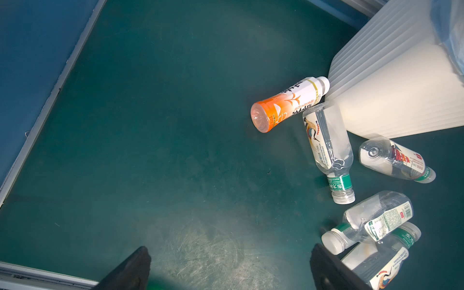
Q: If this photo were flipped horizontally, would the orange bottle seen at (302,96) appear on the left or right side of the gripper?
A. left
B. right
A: A. left
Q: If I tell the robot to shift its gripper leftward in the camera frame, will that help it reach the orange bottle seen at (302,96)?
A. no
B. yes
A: A. no
